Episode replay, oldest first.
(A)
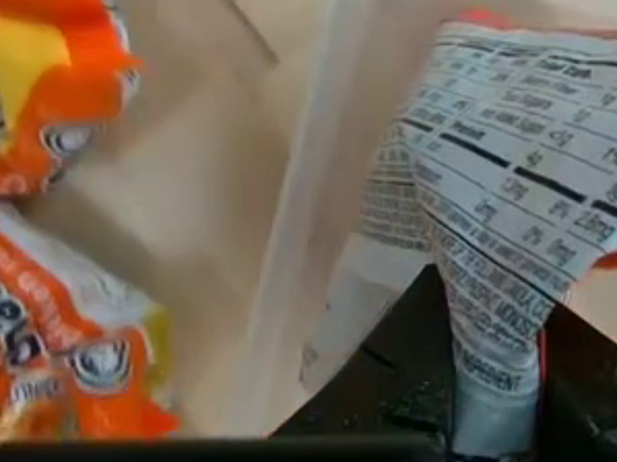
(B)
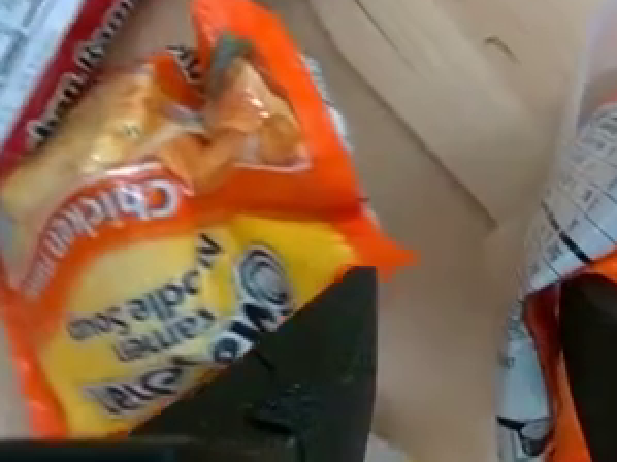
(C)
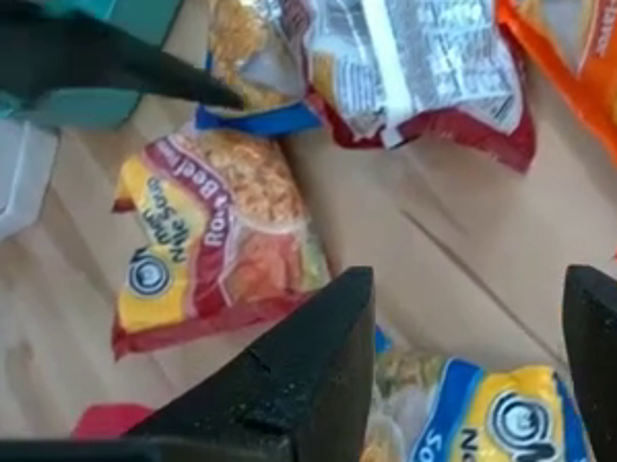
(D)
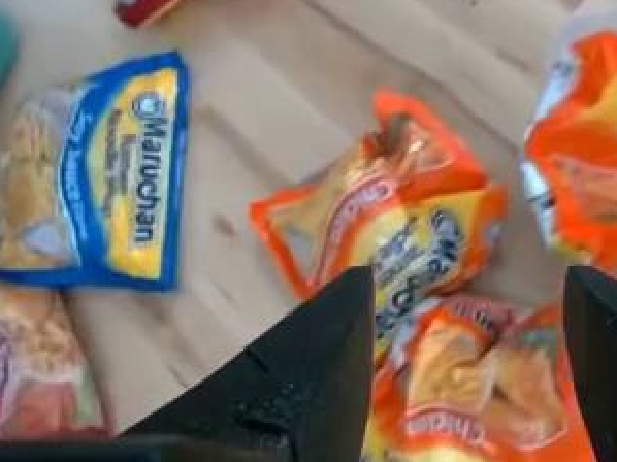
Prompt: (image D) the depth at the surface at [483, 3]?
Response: Looks like 14.7 inches.

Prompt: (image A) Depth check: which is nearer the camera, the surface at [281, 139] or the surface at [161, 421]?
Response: Closer: the surface at [161, 421]

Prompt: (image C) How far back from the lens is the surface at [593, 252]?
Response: The depth is 10.1 inches.

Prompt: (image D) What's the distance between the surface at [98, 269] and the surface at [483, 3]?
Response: Close to 10.9 inches.

